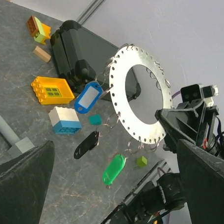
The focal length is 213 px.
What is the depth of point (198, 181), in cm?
11.0
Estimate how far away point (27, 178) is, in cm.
10.5
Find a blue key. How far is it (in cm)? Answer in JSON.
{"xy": [88, 96], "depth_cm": 27.5}
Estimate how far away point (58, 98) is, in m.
0.543
